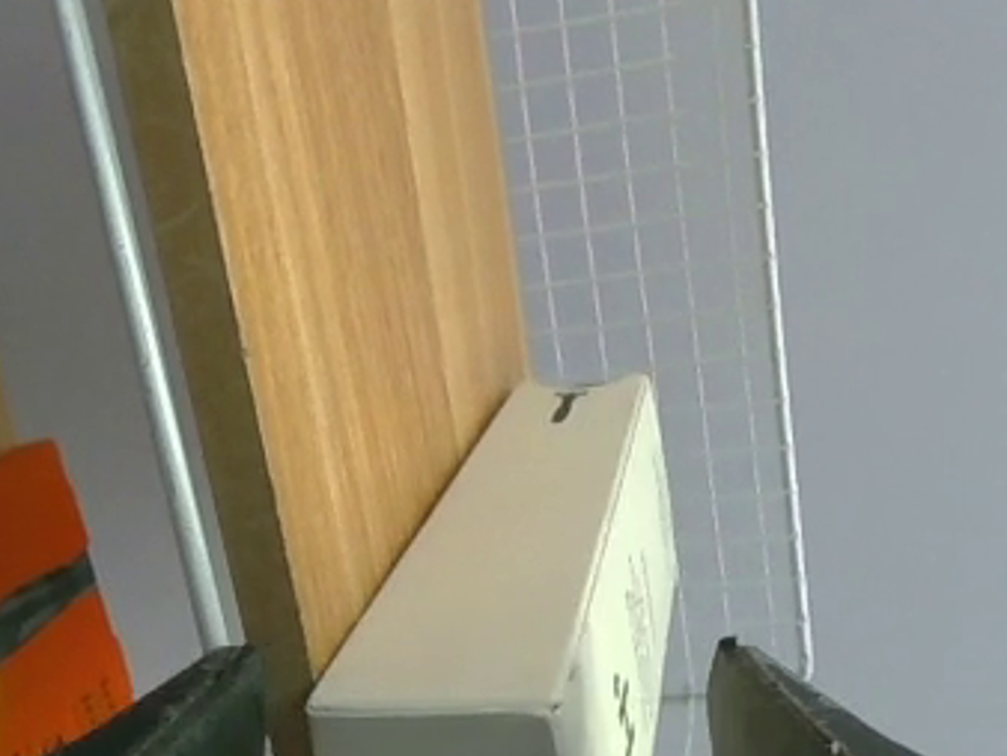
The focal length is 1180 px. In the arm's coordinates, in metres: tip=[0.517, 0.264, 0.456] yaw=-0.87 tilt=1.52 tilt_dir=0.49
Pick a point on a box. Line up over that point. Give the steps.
Box: pixel (484, 712)
Where the gripper would land: (468, 663)
Error right in the image ≈ 0.003 m
Error up in the image ≈ -0.006 m
Image right, in the arm's axes = (cos(yaw), sin(yaw)) = (cos(-0.87), sin(-0.87)) = (0.645, -0.764)
Image up, in the arm's axes = (-sin(yaw), cos(yaw)) = (0.764, 0.645)
Move = error right · image right + error up · image up = 0.003 · (0.645, -0.764) + (-0.006) · (0.764, 0.645) = (-0.003, -0.006) m
New position = tip + move = (0.517, 0.264) + (-0.003, -0.006) = (0.514, 0.258) m
Length of the move = √((-0.003)² + (-0.006)²) = 0.007 m
Lined up before moving (within 0.02 m)? 0.007 < 0.02, so yes
